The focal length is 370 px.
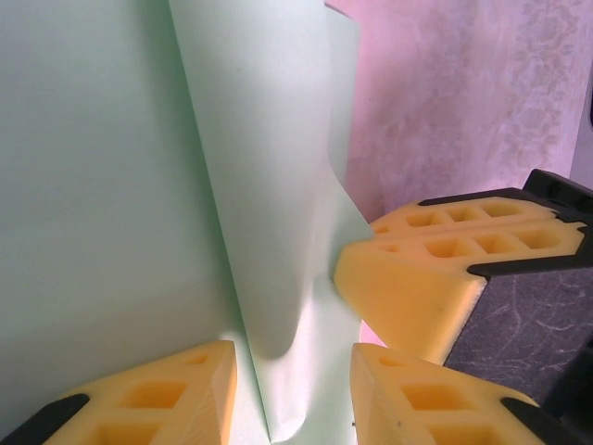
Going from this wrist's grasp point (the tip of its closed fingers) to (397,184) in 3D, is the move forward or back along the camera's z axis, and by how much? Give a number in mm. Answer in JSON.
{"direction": "forward", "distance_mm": 50}

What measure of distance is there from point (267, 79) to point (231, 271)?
0.05 meters

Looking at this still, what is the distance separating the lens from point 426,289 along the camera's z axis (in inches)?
3.36

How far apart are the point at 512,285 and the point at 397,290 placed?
0.03 m

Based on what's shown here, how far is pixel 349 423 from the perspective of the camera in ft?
0.44

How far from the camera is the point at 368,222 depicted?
13.4 centimetres

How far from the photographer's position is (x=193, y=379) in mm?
70

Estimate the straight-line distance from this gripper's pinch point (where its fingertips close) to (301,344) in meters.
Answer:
0.01

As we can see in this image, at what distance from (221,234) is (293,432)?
3.07 inches

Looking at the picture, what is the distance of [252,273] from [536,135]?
0.991ft

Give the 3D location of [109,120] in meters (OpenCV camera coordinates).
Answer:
(-0.033, -0.019, 0.065)

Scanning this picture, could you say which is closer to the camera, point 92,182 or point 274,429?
point 92,182

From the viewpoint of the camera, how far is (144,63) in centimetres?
6.7

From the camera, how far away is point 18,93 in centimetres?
5.5

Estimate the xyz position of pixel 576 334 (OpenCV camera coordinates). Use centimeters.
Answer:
(6.5, 2.4, 8.1)

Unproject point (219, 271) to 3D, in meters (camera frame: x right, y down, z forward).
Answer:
(-0.017, 0.011, 0.089)

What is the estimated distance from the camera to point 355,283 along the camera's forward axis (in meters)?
0.10

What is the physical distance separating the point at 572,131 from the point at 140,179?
0.49 m

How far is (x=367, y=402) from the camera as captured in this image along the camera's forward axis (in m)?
0.08

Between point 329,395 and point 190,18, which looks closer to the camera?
point 190,18

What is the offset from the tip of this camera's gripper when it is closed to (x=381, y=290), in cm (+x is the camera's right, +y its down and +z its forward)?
(2.3, -1.7, 0.2)

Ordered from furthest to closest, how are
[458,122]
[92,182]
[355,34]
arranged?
[458,122]
[355,34]
[92,182]

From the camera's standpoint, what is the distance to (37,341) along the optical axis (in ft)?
0.21

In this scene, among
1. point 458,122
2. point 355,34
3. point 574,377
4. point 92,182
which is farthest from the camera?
point 458,122

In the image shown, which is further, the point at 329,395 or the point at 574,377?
the point at 329,395

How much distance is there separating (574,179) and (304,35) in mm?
558

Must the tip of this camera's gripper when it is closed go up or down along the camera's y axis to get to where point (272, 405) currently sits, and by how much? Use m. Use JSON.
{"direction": "down", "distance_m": 0.021}
